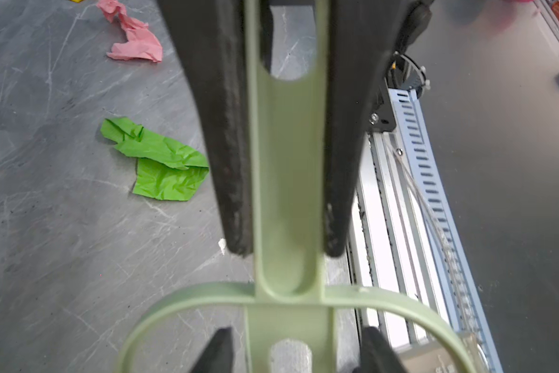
Does the pink wad @ (142, 46) appear somewhere other than left of the photo's centre? -> No
Which way should I push the pink wad @ (142, 46) to get it farther from the pale green dustpan @ (290, 306): right or left, from the camera's view? -> Left
If the robot collected items in top-down order as shown in the photo, which of the pale green dustpan @ (290, 306) or the pink wad @ (142, 46) would be collected later? -> The pale green dustpan
